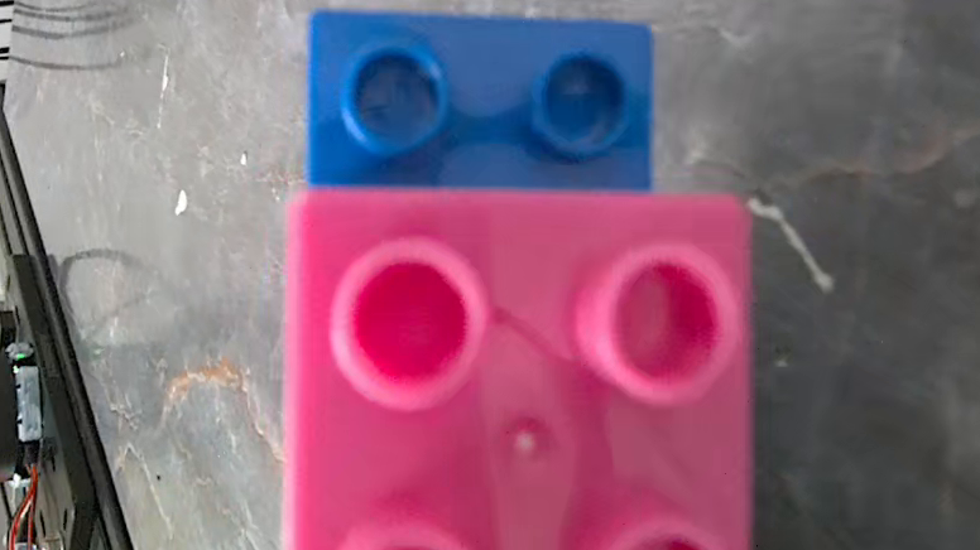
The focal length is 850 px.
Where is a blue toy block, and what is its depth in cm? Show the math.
Pixel: (443, 100)
Edges: (310, 99), (651, 104)
Apparent span = √((651 - 310)² + (104 - 99)²) = 341 px
Physical span ≈ 3.2 cm
Depth = focal length × physical span / apparent span = 850 × 3.2 / 341 = 8.0 cm
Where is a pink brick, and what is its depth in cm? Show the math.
Pixel: (519, 337)
Edges: (287, 450), (750, 450)
Apparent span = 750 - 287 = 463 px
Physical span ≈ 3.8 cm
Depth = focal length × physical span / apparent span = 850 × 3.8 / 463 = 7.0 cm
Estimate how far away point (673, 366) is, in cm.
6.9
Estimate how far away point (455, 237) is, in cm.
6.8
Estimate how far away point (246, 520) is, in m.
0.247
